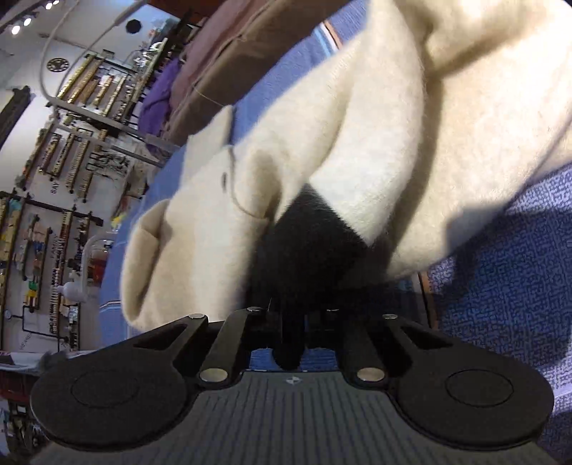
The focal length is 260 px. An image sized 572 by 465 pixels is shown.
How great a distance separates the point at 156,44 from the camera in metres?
2.670

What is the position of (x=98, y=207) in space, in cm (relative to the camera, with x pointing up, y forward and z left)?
(27.7, 254.7, 230.7)

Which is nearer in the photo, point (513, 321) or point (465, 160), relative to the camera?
point (513, 321)

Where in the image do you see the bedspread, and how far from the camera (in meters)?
(507, 258), 0.096 meters

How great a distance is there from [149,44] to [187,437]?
544.6cm

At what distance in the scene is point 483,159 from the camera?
11.0cm

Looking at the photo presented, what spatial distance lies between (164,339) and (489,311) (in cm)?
13.6

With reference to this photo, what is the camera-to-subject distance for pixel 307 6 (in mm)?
509

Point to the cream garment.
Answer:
(357, 136)

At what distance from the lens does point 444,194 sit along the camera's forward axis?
124 millimetres

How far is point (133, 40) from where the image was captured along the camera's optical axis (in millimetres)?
3284

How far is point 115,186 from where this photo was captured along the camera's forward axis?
280.5 cm

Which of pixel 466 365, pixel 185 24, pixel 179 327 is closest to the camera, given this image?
pixel 466 365

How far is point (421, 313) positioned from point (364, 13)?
0.902ft

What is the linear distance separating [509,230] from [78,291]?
1.153m

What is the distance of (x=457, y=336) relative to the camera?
10.5cm

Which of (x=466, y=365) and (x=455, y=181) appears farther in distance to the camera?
(x=455, y=181)

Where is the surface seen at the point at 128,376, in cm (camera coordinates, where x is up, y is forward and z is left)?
(-3.5, 4.8, 3.9)

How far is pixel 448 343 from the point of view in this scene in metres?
0.064
